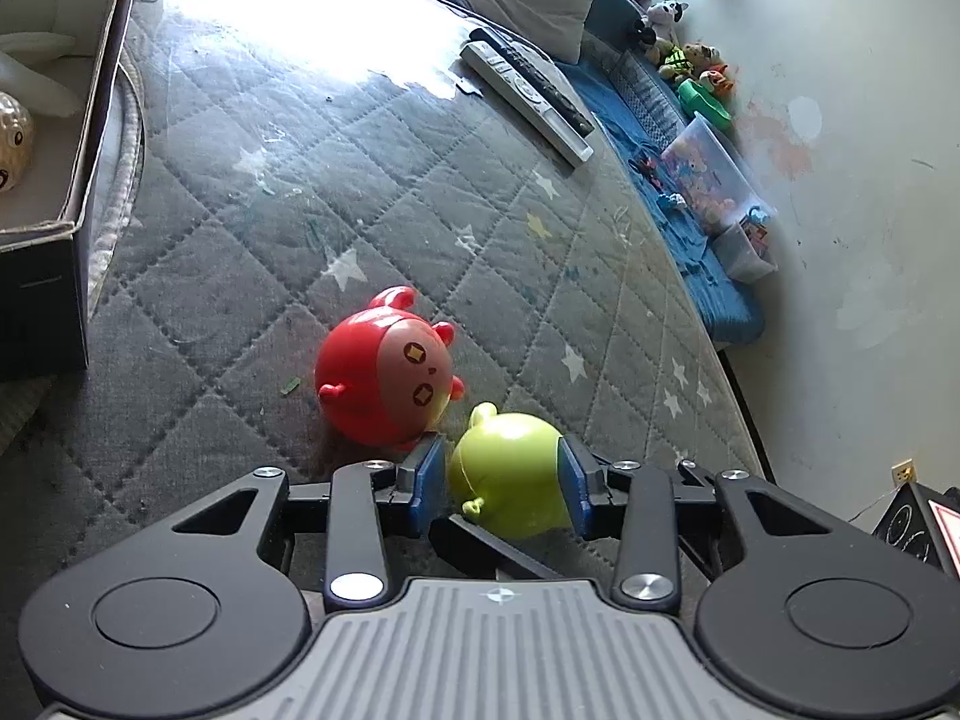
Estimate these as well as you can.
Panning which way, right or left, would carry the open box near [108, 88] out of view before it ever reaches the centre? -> right
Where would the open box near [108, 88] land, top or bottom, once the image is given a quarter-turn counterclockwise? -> bottom
